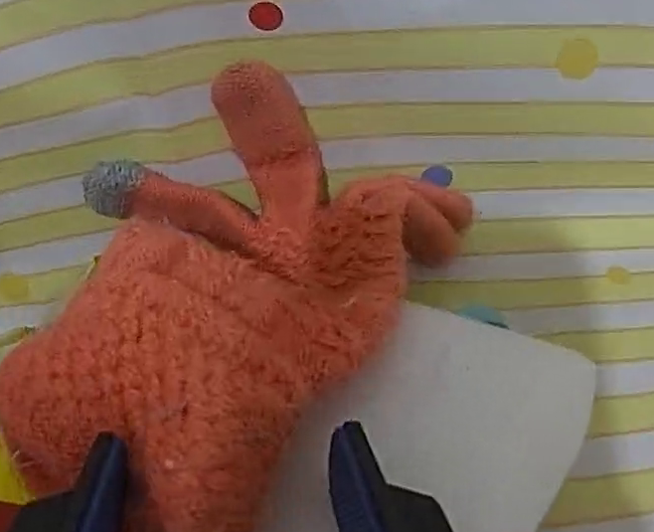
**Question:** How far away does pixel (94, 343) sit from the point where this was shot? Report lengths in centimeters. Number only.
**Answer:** 12.3

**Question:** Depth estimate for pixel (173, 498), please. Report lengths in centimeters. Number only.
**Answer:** 9.9

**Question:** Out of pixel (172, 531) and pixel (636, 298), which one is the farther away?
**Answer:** pixel (636, 298)

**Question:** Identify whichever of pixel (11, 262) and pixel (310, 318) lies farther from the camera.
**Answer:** pixel (11, 262)

